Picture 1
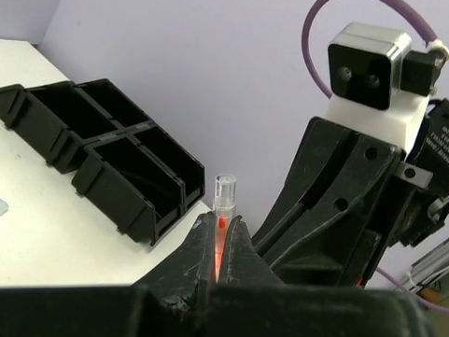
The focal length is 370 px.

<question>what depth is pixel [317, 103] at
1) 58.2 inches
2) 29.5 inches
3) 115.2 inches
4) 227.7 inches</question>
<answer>2</answer>
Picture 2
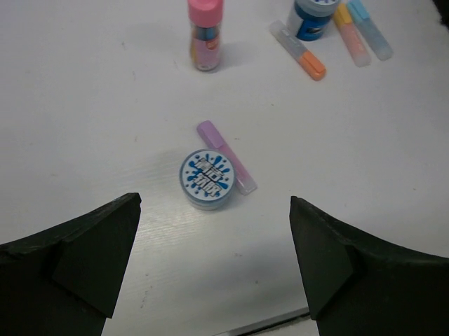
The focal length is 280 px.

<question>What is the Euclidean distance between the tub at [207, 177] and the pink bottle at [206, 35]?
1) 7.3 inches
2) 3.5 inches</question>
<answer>1</answer>
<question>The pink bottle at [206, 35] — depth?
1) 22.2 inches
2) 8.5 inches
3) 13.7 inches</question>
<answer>3</answer>
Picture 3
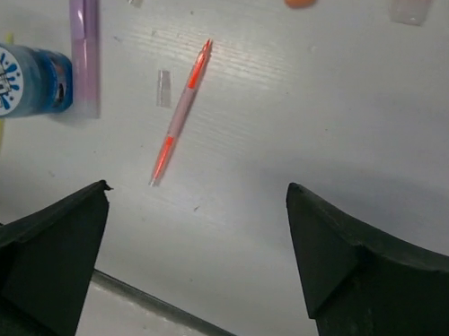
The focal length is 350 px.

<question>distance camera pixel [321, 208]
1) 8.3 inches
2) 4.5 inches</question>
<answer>2</answer>
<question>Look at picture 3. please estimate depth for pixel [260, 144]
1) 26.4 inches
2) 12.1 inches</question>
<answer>2</answer>
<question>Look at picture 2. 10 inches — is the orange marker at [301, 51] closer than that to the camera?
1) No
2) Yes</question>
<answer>1</answer>
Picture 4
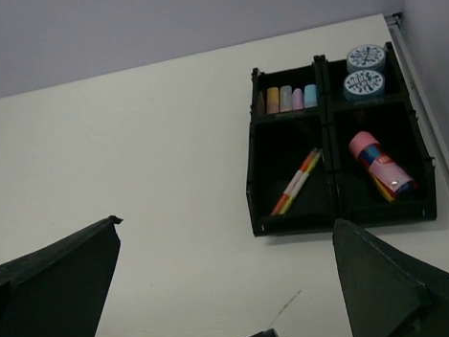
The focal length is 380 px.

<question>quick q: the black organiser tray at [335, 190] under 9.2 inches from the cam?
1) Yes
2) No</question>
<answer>2</answer>
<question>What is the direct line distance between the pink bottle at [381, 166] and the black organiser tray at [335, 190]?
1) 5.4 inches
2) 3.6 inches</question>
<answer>2</answer>
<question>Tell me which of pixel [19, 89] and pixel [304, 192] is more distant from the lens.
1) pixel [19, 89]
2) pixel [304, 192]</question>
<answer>1</answer>
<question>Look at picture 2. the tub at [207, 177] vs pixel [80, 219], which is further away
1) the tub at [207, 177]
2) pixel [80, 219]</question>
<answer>1</answer>
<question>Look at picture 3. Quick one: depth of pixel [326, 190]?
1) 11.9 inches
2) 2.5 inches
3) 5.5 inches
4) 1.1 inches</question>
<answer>1</answer>
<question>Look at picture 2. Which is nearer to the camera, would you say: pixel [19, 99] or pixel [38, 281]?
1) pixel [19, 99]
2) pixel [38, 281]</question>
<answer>2</answer>
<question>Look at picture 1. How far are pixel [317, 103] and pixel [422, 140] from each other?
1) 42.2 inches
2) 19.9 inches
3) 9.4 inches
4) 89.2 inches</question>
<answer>2</answer>
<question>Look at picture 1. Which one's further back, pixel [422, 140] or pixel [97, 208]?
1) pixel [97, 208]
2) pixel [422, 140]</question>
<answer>1</answer>
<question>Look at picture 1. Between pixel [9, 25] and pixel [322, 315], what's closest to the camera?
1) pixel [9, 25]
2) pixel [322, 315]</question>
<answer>2</answer>
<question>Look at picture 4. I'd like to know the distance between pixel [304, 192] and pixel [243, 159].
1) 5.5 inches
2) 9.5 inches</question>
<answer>1</answer>
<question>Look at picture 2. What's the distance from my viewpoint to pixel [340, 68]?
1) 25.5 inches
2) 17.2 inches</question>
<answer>2</answer>
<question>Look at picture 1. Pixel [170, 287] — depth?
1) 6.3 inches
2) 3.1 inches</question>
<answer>2</answer>
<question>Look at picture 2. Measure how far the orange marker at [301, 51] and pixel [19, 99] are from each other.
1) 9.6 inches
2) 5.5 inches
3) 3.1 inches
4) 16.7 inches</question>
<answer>4</answer>
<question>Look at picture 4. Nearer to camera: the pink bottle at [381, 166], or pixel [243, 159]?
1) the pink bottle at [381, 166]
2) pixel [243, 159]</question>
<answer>1</answer>
